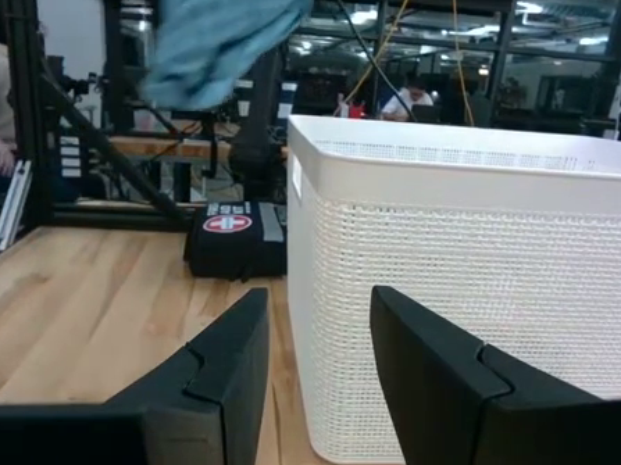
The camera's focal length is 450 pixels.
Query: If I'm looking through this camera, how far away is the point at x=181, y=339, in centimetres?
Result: Roughly 44.6 cm.
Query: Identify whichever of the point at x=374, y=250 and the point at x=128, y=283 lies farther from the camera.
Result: It's the point at x=128, y=283.
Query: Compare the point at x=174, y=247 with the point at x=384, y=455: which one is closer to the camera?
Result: Going with the point at x=384, y=455.
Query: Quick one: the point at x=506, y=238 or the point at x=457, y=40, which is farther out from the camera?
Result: The farther one is the point at x=457, y=40.
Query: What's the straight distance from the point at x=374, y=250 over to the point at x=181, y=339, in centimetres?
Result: Best guess: 28.1 cm.
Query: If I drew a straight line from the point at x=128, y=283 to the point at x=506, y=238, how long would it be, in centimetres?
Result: About 46.1 cm.
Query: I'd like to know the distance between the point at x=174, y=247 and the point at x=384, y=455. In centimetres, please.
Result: It comes to 48.4 cm.
